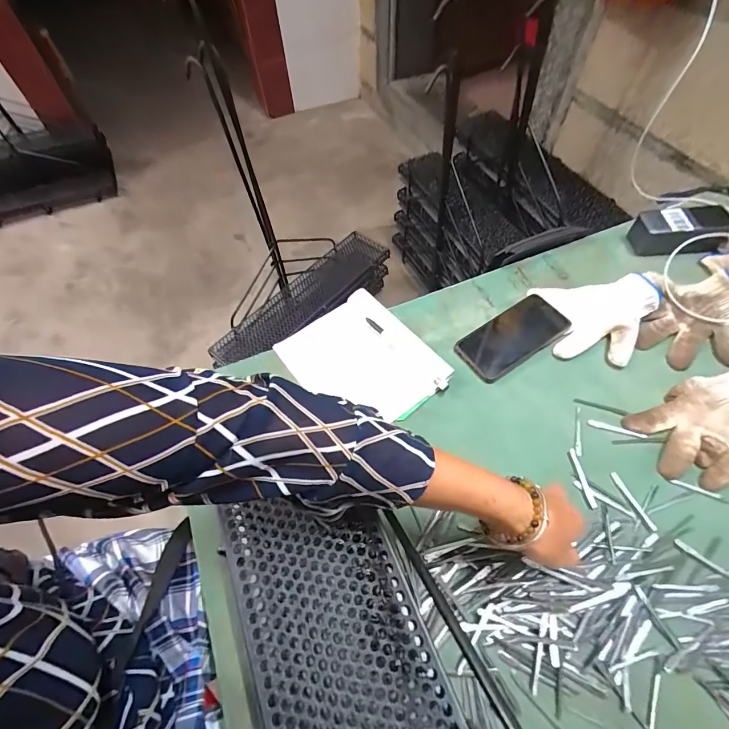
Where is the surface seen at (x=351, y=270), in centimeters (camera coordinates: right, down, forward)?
(-4.3, -30.2, 125.7)

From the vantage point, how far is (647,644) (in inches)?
14.73

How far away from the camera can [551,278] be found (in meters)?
0.63

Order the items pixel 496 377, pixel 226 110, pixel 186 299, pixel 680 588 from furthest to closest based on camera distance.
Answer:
pixel 186 299 > pixel 226 110 > pixel 496 377 > pixel 680 588

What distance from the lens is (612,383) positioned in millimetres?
527

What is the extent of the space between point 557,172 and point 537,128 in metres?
0.25

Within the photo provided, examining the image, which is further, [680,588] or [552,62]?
[552,62]

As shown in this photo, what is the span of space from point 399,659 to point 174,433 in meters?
0.27

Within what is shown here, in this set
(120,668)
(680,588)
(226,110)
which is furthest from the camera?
(226,110)

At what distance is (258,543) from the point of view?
0.37 m

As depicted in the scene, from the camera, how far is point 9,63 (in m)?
1.70

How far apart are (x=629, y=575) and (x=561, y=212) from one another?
875 millimetres

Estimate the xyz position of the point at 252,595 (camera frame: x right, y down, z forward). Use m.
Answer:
(-0.099, 0.204, 0.350)

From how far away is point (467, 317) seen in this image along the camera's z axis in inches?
23.23

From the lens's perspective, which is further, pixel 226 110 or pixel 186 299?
pixel 186 299

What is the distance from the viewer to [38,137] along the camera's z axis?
1.86 metres

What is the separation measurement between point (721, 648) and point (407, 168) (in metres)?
1.30

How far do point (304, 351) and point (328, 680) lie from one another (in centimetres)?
38.4

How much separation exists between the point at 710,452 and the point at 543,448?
0.613ft

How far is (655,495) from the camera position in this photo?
450 mm

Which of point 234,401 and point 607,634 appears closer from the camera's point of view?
point 234,401

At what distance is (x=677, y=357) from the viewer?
21.34 inches

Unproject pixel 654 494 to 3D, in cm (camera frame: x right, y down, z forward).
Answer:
(33.3, 14.8, 45.2)
